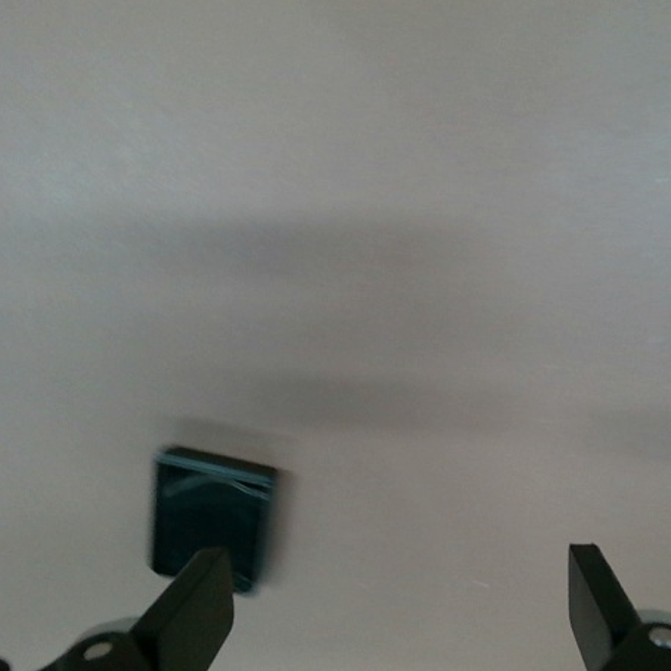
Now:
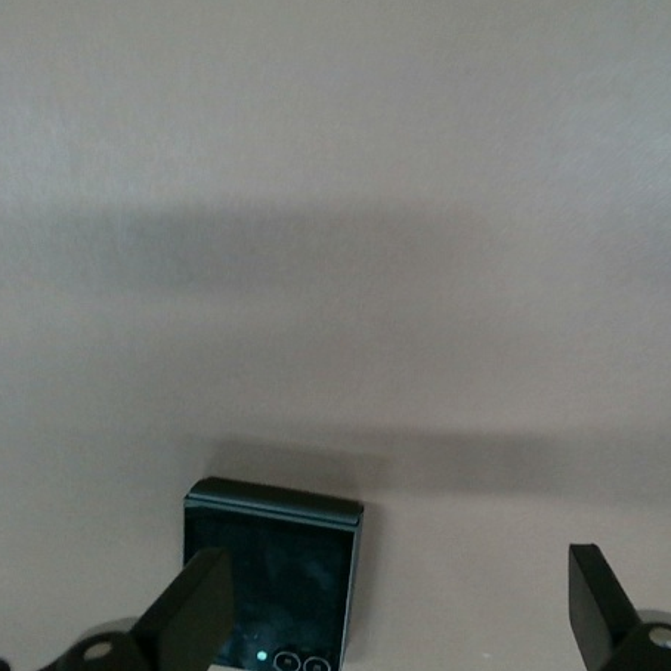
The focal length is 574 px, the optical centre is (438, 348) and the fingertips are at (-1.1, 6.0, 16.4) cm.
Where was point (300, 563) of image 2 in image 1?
[232, 507]
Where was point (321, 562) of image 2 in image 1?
[246, 507]
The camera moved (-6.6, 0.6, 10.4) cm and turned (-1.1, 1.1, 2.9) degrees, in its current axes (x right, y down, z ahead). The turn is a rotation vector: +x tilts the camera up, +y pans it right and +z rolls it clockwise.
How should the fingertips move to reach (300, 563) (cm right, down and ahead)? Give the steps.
Same point in image 1: (232, 507)
Lens distortion: small
Without the rotation = (232, 507) rotated by (1.1, -1.1, -2.9) degrees = (229, 507)
Parallax in x = 229 - 300 = -71 px
Pixels from centre = 229 - 438 = -209 px
Depth = (focal length × move right - pixels from centre × move ahead) / parallax = (574 × (-6.6) - (-209) × 10.4) / (-71) = (-3788.4 - (-2173.6)) / (-71) = -1614.8 / (-71) = 22.7 cm
Right of the camera = (x - centre x) × depth / focal length = (300 - 438) × 22.7 / 574 = -5.5 cm
Down from the camera = (y - centre y) × depth / focal length = (563 - 348) × 22.7 / 574 = 8.5 cm
From the fingertips = (right, down, depth) - fingertips = (-5.5, 8.5, 22.7) - (-1.1, 6.0, 16.4) = (-4.4, 2.5, 6.3) cm
Between the fingers? no
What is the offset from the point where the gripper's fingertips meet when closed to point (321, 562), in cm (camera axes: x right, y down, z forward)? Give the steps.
Same point in image 1: (246, 507)
Lens distortion: small
Without the rotation = (246, 507) rotated by (1.1, -1.1, -2.9) degrees = (243, 506)
Parallax in x = 243 - 321 = -78 px
Pixels from centre = 243 - 438 = -195 px
Depth = (focal length × move right - pixels from centre × move ahead) / parallax = (574 × (-6.6) - (-195) × 10.4) / (-78) = (-3788.4 - (-2028)) / (-78) = -1760.4 / (-78) = 22.6 cm
Right of the camera = (x - centre x) × depth / focal length = (321 - 438) × 22.6 / 574 = -4.6 cm
Down from the camera = (y - centre y) × depth / focal length = (562 - 348) × 22.6 / 574 = 8.4 cm
From the fingertips = (right, down, depth) - fingertips = (-4.6, 8.4, 22.6) - (-1.1, 6.0, 16.4) = (-3.5, 2.4, 6.2) cm
Between the fingers? no
